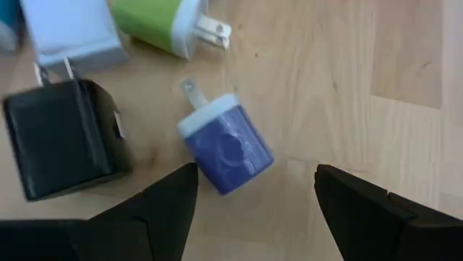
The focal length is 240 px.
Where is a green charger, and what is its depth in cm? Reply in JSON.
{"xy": [163, 24], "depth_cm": 10.1}
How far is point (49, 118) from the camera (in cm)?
8.3
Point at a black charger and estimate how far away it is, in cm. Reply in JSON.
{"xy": [64, 138], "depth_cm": 8.3}
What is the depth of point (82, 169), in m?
0.082
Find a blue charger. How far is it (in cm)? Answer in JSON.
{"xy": [226, 151], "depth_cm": 9.2}
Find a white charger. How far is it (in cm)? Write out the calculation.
Location: (69, 30)
Opposite edges: (31, 39), (116, 26)
Apparent span = sqrt((116 - 31)^2 + (39 - 26)^2) = 86 px
Physical span ≈ 3.6 cm
Depth = focal length * physical span / apparent span = 240 * 3.6 / 86 = 10.0 cm
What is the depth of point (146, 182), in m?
0.113
